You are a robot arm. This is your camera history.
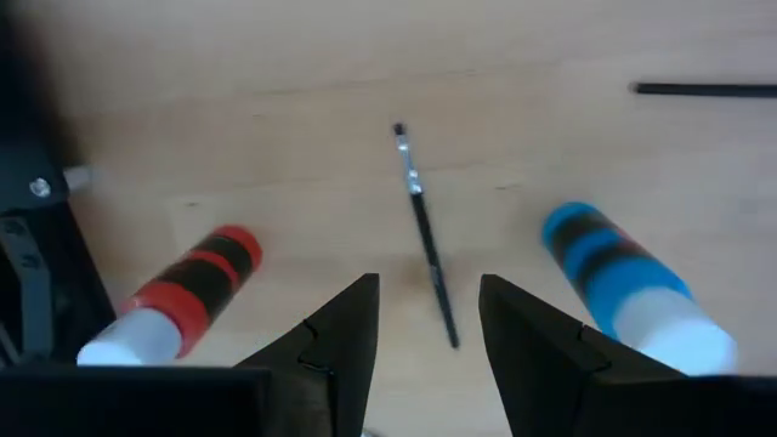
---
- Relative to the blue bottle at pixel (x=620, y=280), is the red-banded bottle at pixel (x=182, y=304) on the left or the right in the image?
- Left.
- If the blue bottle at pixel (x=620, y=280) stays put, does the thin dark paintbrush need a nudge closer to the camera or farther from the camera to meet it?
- Closer.
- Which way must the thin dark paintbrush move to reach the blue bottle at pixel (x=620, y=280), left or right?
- Right.
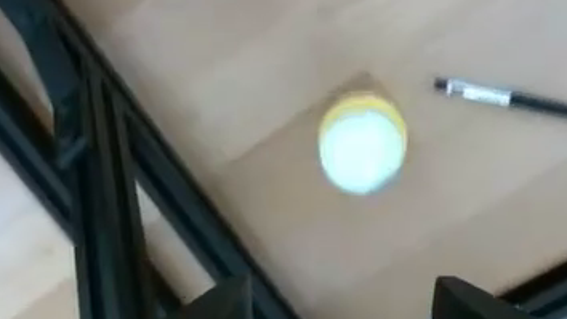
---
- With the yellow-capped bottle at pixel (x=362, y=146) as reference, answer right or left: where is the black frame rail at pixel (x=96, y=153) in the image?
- Left.
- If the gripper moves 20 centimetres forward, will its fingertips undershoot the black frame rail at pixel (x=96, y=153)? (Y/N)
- N.
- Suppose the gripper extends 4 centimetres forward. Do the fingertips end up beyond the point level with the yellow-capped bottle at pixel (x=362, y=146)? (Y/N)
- N.
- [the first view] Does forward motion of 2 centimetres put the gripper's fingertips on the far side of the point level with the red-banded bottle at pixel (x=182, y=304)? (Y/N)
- N.
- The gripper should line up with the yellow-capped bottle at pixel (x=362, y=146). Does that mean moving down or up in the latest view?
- Up.
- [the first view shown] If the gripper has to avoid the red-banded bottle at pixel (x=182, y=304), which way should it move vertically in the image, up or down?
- Up.
